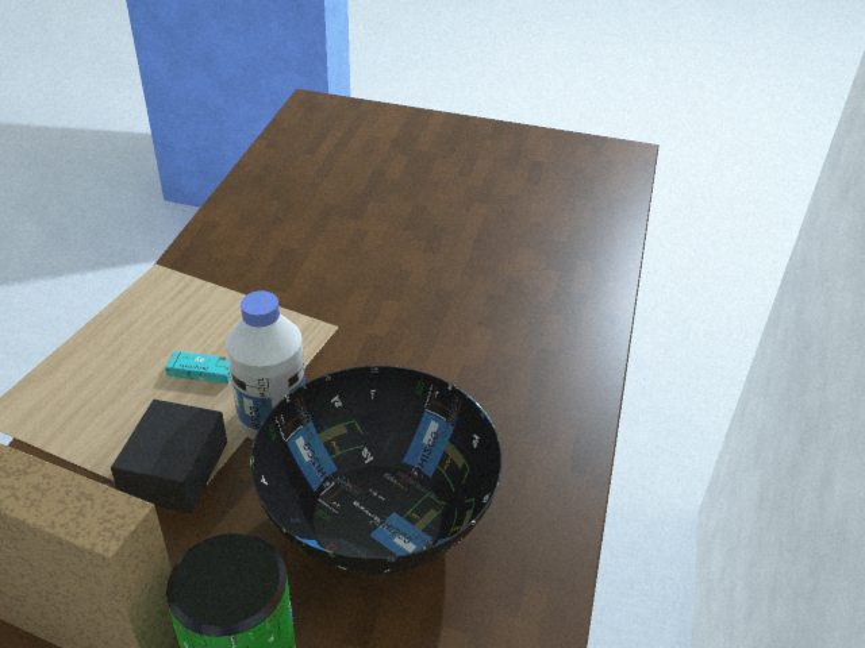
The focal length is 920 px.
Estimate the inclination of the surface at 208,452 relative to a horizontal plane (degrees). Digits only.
89

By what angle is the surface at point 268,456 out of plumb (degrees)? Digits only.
22

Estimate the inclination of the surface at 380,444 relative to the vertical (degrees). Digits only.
38

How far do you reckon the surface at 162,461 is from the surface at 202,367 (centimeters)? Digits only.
13.9

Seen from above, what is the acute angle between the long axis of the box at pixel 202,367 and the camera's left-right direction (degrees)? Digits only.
9

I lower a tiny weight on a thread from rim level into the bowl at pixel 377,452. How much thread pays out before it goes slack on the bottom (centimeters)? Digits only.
7.7

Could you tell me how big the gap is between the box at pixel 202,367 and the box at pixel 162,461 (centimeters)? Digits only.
6.5

